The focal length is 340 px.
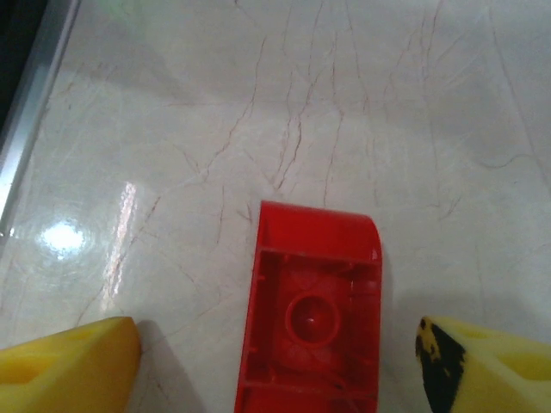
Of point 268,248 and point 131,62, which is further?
point 131,62

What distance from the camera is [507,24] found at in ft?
0.443

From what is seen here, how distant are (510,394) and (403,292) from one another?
1.78 inches

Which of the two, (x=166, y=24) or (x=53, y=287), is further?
(x=166, y=24)

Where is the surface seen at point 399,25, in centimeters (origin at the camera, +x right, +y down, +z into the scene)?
(4.9, -7.0, 12.9)

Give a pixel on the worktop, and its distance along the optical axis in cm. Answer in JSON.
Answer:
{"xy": [344, 103], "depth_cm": 11.8}

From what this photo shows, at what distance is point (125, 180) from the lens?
0.104 meters

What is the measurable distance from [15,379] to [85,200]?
4.9cm

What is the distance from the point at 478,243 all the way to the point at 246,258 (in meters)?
0.076

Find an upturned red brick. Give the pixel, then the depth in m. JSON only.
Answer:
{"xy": [312, 292], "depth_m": 0.085}

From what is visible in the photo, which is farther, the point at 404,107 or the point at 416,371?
the point at 404,107

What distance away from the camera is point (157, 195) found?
0.339ft

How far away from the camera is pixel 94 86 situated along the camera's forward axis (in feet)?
0.362

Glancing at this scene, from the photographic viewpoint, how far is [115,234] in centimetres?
9.9

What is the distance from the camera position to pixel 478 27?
133 millimetres

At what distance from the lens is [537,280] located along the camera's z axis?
10.9 centimetres

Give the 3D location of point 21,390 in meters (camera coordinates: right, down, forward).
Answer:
(-0.043, 0.032, 0.058)

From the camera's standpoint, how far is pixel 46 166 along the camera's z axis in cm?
10.2

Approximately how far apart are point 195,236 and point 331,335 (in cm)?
4.8
